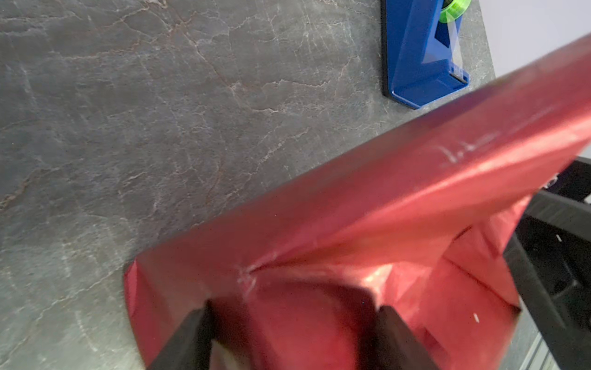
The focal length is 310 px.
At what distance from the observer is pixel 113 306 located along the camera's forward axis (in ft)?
0.553

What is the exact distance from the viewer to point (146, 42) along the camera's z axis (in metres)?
0.183

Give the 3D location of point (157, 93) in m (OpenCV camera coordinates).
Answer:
(-0.085, -0.053, 0.186)

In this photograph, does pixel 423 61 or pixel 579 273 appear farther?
pixel 423 61

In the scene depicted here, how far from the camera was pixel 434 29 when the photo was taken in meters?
0.303

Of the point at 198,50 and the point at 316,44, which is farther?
the point at 316,44

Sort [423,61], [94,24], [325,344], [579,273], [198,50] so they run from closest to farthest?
1. [325,344]
2. [579,273]
3. [94,24]
4. [198,50]
5. [423,61]

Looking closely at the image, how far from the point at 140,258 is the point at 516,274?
18.0cm

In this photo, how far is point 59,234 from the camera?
154mm

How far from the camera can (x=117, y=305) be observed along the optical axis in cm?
17.0

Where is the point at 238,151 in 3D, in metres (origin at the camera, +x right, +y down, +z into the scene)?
(-0.040, -0.023, 0.220)

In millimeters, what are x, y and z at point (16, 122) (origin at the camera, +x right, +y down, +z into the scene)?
(-135, -29, 144)

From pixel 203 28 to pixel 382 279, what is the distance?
19.0 centimetres

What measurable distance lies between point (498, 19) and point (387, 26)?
36.9 cm

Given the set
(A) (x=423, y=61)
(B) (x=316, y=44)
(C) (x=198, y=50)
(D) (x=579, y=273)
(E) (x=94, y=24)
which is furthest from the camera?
(A) (x=423, y=61)

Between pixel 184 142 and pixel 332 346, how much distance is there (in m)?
0.149

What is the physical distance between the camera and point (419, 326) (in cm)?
11.7

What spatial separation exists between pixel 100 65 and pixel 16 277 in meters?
0.106

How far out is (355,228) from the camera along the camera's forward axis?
0.086 metres

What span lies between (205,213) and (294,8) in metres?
0.181

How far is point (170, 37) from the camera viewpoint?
19.3 cm

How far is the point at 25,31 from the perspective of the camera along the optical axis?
14.7 centimetres

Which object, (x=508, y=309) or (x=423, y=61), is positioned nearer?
(x=508, y=309)
